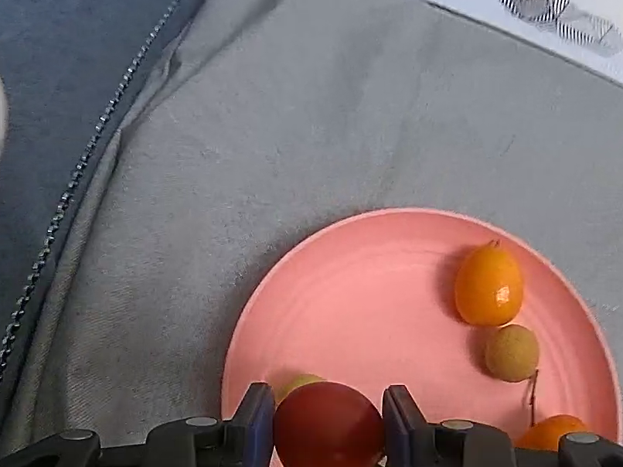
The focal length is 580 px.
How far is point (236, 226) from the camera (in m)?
0.28
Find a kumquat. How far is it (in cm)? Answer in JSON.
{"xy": [488, 283], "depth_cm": 27.3}
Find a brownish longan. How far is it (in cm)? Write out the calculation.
Location: (511, 352)
Edge pixels: (505, 381), (517, 324)
Size in pixels = √((517 − 505)² + (381 − 324)²) = 58 px
Real size ≈ 2.9 cm
Depth = focal length × real size / size in pixels = 580 × 2.9 / 58 = 29.0 cm
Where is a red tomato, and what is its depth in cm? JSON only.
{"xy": [328, 432], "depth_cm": 13.9}
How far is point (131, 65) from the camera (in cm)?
28.4
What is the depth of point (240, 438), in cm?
10.6
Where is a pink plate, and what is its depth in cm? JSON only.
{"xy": [372, 283], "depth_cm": 28.5}
